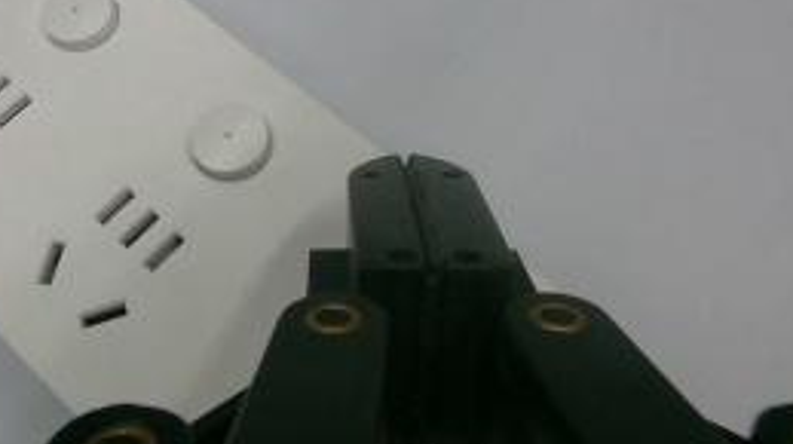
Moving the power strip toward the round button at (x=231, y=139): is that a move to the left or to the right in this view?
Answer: Right
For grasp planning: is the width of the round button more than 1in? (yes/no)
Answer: No
